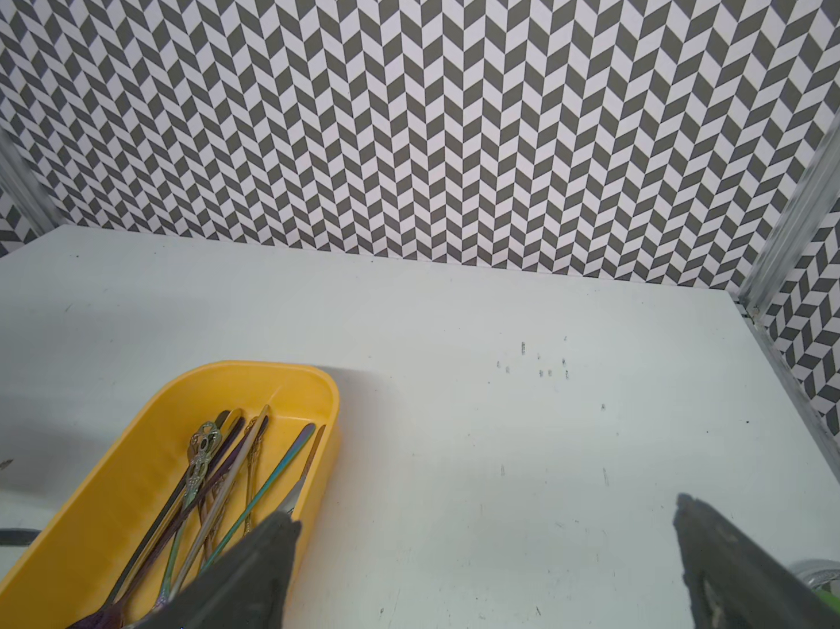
- what's the forward distance to the storage box at <133, 477> from the fingertips along the tool axis
- Approx. 15.9 cm.
- left or right to line up w/ the storage box at <133, 477>?
- Left.
